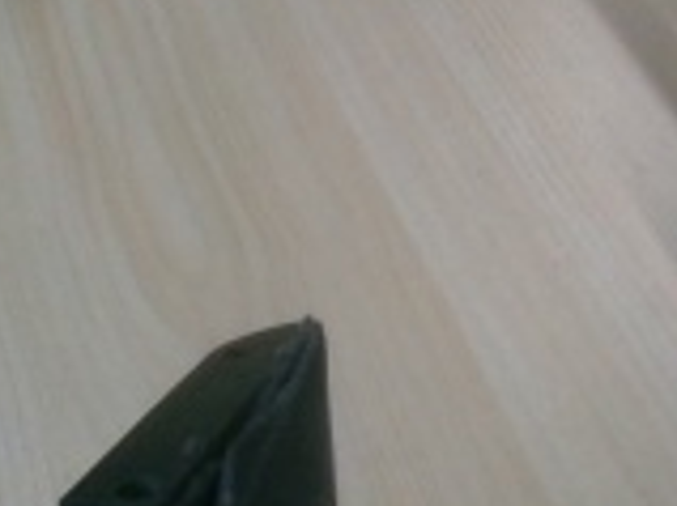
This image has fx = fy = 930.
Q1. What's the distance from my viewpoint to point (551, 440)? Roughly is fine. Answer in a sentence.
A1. The range from the camera to point (551, 440) is 18 centimetres.

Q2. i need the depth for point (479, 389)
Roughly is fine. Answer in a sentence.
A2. From the viewpoint of this photo, point (479, 389) is 19 centimetres away.

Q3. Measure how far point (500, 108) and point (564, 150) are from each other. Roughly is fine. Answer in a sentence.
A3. The distance from point (500, 108) to point (564, 150) is 2 centimetres.

